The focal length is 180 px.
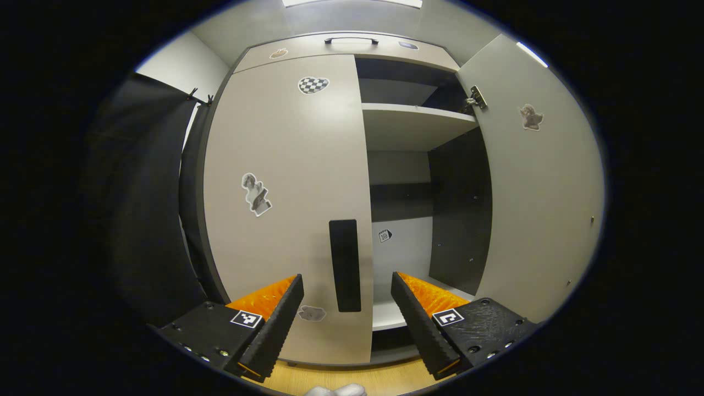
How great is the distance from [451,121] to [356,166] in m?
0.218

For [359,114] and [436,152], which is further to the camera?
[436,152]

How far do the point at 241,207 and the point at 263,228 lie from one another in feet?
0.148

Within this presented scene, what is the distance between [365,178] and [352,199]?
35mm

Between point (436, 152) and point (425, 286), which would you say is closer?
point (425, 286)

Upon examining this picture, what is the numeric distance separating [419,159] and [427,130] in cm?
18.4

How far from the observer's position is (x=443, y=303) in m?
0.083

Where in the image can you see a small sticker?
(531, 117)

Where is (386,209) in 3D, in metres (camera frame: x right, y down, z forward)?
(0.105, 0.029, 0.490)

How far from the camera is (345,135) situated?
8.74 inches

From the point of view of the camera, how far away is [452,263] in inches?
15.03

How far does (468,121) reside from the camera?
0.802 ft

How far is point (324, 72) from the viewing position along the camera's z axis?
21.8 cm

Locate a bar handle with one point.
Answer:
[350,40]

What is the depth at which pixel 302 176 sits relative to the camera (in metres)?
0.216

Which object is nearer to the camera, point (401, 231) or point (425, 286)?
point (425, 286)

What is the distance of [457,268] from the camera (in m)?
0.358

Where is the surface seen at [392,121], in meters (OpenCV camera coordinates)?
(0.077, -0.160, 0.280)

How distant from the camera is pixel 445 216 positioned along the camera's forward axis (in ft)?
1.394
